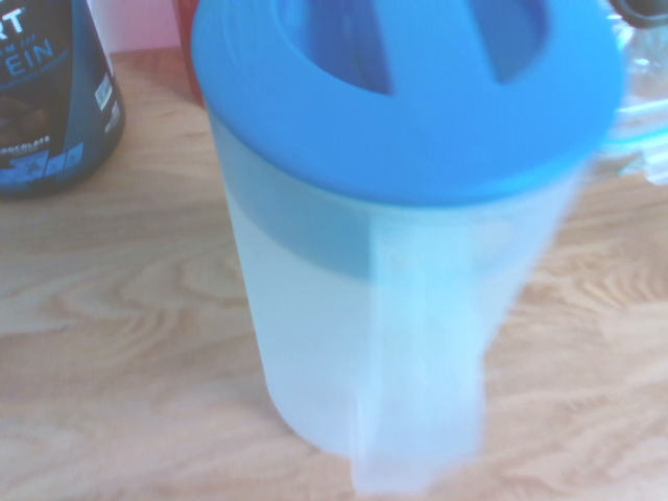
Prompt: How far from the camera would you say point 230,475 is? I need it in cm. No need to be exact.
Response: approx. 31 centimetres

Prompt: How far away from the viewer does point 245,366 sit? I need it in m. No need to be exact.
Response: approx. 0.34 metres

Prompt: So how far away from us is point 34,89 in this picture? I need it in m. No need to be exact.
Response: approx. 0.34 metres

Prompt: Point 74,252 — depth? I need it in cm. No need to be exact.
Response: approx. 37 centimetres

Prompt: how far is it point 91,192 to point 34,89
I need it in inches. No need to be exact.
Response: approx. 3 inches

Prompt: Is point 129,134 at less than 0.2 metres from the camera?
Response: no

